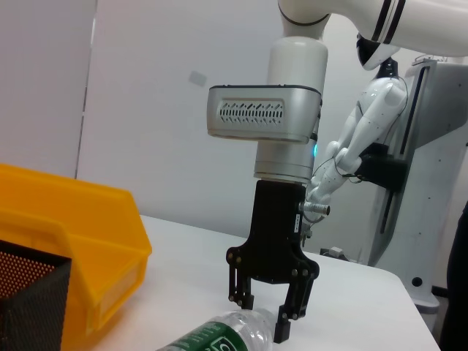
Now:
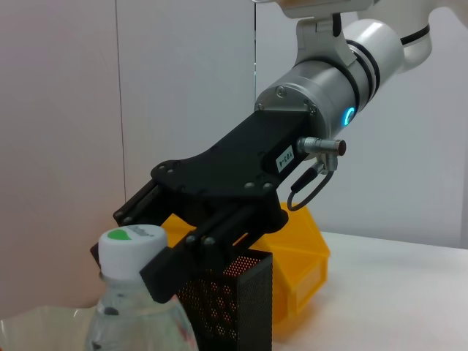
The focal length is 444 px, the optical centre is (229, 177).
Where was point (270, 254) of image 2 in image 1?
[69, 260]
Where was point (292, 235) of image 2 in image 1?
[109, 226]
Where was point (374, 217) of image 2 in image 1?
[204, 205]
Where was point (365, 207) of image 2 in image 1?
[196, 193]
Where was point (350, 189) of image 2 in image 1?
[184, 172]
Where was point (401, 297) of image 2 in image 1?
[220, 299]
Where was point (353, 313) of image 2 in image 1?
[167, 320]
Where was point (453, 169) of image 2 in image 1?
hidden
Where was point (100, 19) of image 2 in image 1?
out of view
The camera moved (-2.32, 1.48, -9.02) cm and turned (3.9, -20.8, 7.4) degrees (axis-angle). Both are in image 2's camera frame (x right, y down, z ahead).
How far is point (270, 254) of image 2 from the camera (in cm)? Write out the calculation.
Same point in image 1: (69, 260)
Lens distortion: small
With the camera's turn undone = (69, 260) rotated by (-3.9, 20.8, -7.4) degrees = (248, 295)
Parallax in y = 295 - 254 = 41 px
Pixels from centre = 295 - 177 = 118 px
Depth = (focal length · move down - pixels from centre · move ahead) / parallax = (444 · 1.48 - 118 · (-9.02)) / 41 = (657.12 - (-1064.36)) / 41 = 1721.48 / 41 = 42.0 cm
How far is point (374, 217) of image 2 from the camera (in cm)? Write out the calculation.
Same point in image 1: (204, 205)
Lens distortion: small
With the camera's turn undone = (204, 205) rotated by (-3.9, 20.8, -7.4) degrees = (376, 230)
Parallax in y = 230 - 217 = 13 px
Pixels from centre = 230 - 177 = 53 px
Depth = (focal length · move down - pixels from centre · move ahead) / parallax = (444 · 1.48 - 53 · (-9.02)) / 13 = (657.12 - (-478.06)) / 13 = 1135.18 / 13 = 87.3 cm
